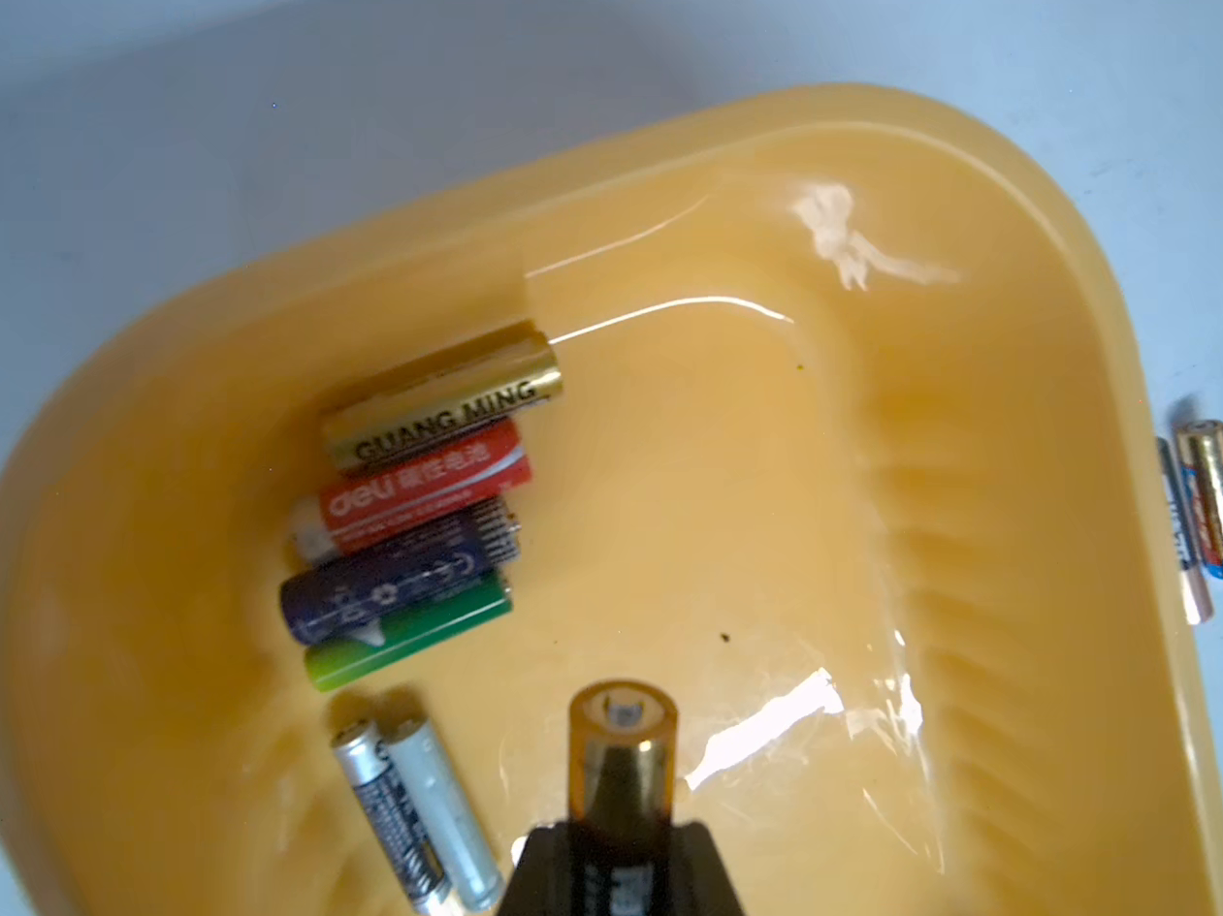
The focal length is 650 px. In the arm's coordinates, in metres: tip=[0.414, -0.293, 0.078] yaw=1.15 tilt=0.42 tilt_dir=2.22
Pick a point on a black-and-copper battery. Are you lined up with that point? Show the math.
Black-and-copper battery: pixel (622, 755)
Spot straight below the gripper: (622, 850)
Error right in the picture ≈ -0.003 m
Error up in the picture ≈ 0.022 m
Picture right, in the arm's axes = (cos(yaw), sin(yaw)) = (cos(1.15), sin(1.15)) = (0.408, 0.913)
Picture up, in the arm's axes = (-sin(yaw), cos(yaw)) = (-0.913, 0.408)
Move = error right × picture right + error up × picture up = -0.003 × (0.408, 0.913) + 0.022 × (-0.913, 0.408) = (-0.021, 0.006) m
Goal = tip + move = (0.414, -0.293) + (-0.021, 0.006) = (0.393, -0.287) m
Distance to move = √((-0.021)² + 0.006²) = 0.022 m
Lined up (within 0.02 m)? 0.022 ≥ 0.02, so no
